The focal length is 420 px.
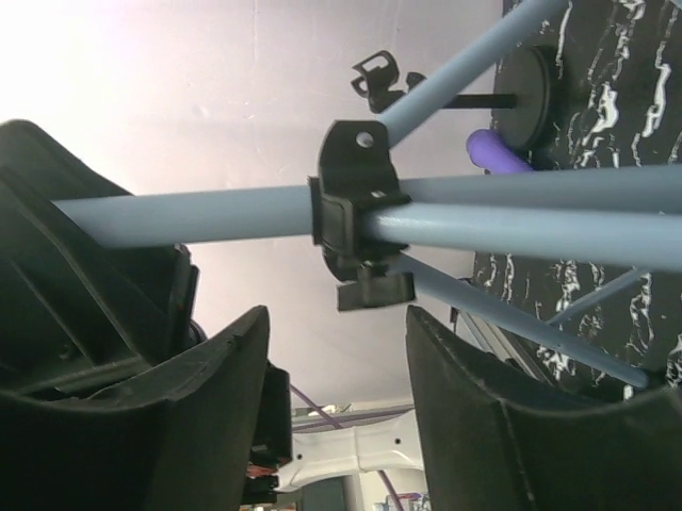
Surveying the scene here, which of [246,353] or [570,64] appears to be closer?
[246,353]

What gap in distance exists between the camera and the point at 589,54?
384 mm

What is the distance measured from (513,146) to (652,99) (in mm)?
187

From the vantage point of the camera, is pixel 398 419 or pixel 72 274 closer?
pixel 72 274

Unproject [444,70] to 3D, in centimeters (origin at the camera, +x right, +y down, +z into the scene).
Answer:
(4.4, -8.0, 17.7)

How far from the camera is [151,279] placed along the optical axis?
0.170m

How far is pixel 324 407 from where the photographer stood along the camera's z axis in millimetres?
874

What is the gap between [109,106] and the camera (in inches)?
23.14

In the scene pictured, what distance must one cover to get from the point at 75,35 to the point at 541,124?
1.961ft

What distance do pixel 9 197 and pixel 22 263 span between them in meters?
0.028

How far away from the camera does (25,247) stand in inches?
5.40

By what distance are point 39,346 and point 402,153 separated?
574 millimetres

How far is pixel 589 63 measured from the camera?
0.384 metres

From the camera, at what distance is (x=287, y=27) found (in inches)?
22.43

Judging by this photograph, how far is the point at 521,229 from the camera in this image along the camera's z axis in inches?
4.74

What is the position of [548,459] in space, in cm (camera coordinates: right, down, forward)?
(2.6, 2.5, 5.2)

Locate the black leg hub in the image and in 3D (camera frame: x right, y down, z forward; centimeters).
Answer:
(357, 208), at (0.5, -1.7, 13.7)

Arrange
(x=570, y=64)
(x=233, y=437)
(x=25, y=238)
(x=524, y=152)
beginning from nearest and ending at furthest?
1. (x=233, y=437)
2. (x=25, y=238)
3. (x=570, y=64)
4. (x=524, y=152)
